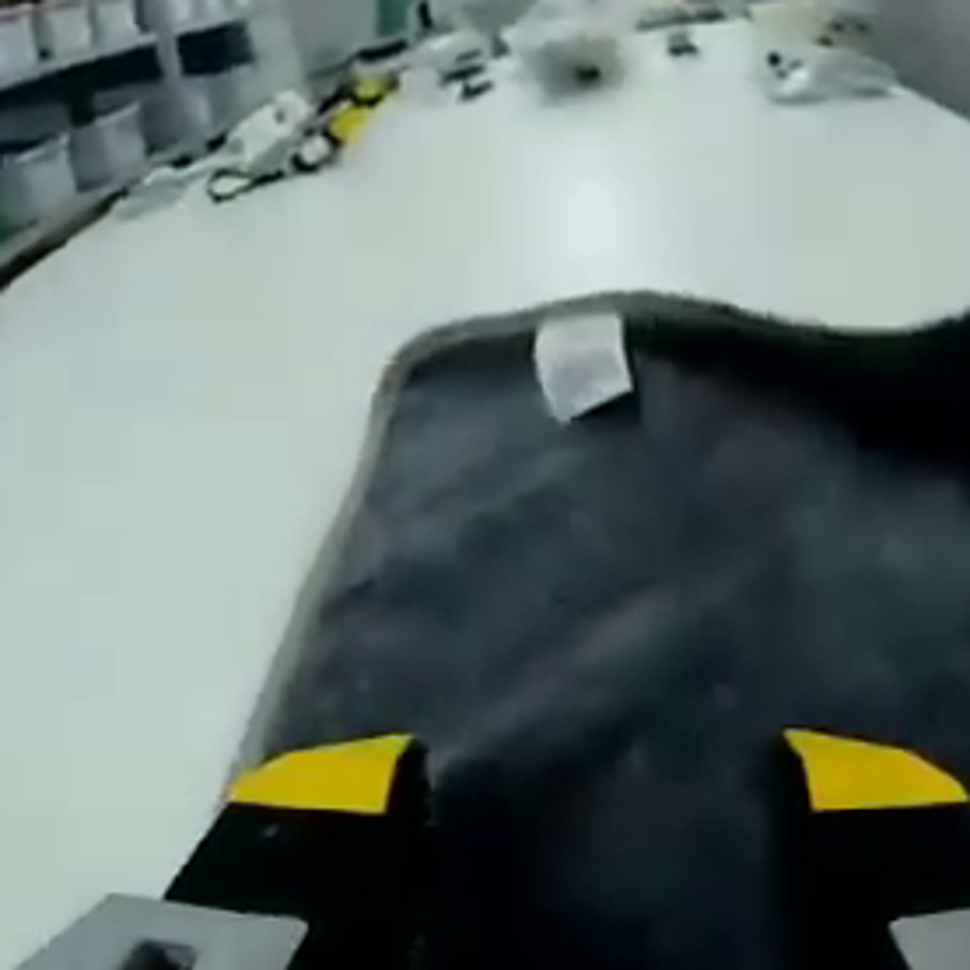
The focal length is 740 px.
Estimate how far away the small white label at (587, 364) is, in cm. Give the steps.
Actual size: about 3.1 cm
Endpoints: (537, 374), (623, 358)
Apparent size = sqrt((623 - 537)^2 + (374 - 358)^2) = 87 px
Depth = focal length * actual size / apparent size = 740 * 3.1 / 87 = 26.4 cm
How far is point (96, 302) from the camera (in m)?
0.570
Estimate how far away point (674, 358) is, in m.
0.260
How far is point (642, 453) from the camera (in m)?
0.222
